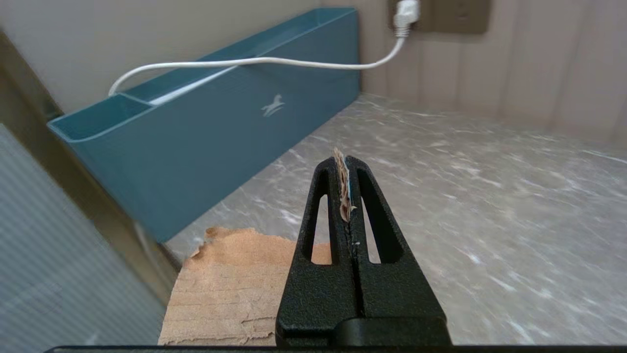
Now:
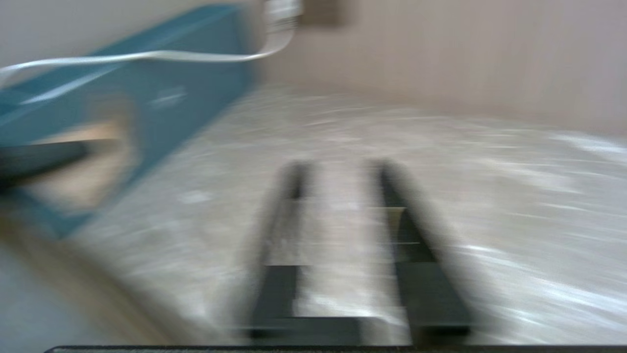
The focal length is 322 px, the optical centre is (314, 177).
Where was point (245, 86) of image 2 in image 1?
[346, 97]
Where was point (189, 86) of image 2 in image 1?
[292, 95]
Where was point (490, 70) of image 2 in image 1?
out of view
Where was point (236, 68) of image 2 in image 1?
[340, 78]
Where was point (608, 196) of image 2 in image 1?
out of view
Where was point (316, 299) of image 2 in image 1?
out of view
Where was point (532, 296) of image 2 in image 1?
out of view
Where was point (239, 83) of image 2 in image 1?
[340, 94]
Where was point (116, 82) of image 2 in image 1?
[224, 88]
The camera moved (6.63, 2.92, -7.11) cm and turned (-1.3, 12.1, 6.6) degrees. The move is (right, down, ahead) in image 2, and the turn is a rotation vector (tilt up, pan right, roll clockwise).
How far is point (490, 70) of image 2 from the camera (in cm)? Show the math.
In image 1: out of view, so can't triangulate
Estimated depth ~ 50.9 cm
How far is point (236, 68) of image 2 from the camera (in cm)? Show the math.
In image 1: (340, 78)
Lens distortion: small
With the camera's turn undone = (340, 78) rotated by (1.3, -12.1, -6.6) degrees = (260, 71)
Parallax in x = 260 - 236 = 24 px
Pixels from centre = 260 - 314 = -54 px
Depth = (focal length * move right - pixels from centre * move ahead) / parallax = (322 * 6.63 - (-54) * (-7.11)) / 24 = (2134.86 - 383.94) / 24 = 1750.92 / 24 = 73.0 cm
